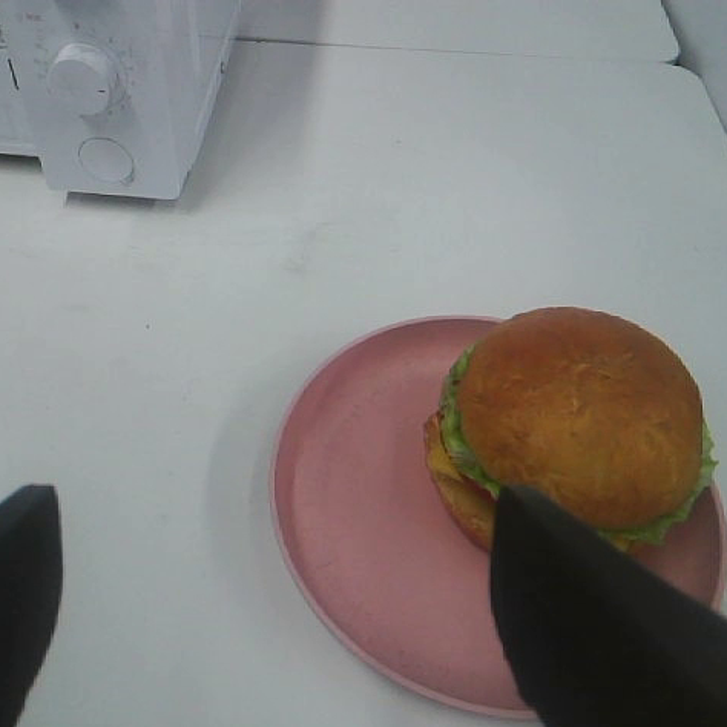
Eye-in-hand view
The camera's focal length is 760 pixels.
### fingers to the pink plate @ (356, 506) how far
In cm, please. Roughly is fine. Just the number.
27

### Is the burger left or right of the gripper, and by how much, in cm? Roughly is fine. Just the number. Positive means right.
12

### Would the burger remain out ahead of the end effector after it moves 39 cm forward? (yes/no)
no

